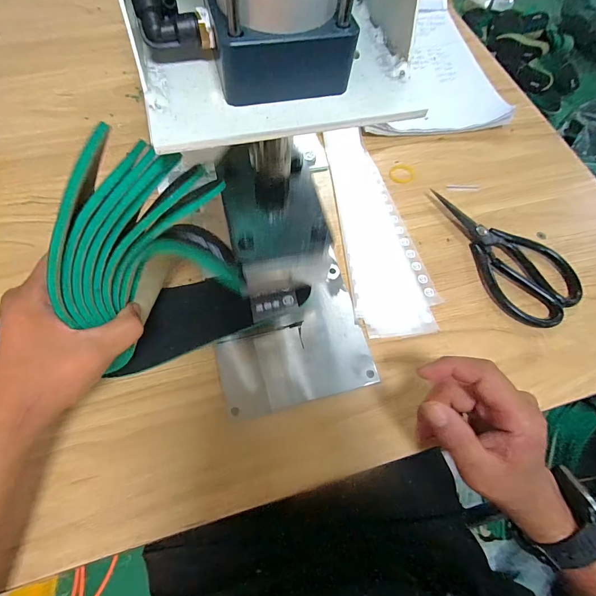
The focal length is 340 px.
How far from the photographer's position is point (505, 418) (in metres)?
0.222

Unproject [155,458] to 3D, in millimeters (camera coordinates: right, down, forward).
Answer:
(-117, 132, 274)

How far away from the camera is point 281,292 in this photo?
0.319 m

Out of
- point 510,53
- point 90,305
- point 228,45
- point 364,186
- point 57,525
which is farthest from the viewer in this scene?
point 510,53

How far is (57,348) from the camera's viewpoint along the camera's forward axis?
7.99 inches

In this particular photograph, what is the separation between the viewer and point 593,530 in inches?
9.34

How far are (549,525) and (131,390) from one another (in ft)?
1.102

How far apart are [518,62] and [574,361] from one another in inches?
88.41

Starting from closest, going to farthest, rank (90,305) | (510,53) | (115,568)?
(90,305) < (115,568) < (510,53)

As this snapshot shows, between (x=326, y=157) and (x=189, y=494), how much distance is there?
15.41 inches

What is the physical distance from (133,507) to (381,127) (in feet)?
1.598

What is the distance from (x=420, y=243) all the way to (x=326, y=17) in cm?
28.8

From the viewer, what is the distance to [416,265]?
0.372m

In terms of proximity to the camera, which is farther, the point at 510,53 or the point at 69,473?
the point at 510,53

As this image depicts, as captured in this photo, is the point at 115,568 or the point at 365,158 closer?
the point at 365,158

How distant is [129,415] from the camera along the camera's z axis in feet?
0.939

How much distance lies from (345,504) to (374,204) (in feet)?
1.343

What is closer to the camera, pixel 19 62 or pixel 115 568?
pixel 19 62

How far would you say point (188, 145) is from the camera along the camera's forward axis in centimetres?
14.8

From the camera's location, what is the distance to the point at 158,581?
43.1 cm

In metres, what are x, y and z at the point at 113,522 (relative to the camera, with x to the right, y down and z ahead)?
(-0.142, 0.172, 0.254)

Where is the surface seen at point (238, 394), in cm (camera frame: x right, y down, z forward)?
(-5.3, 8.6, 29.7)

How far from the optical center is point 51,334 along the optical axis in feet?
0.665
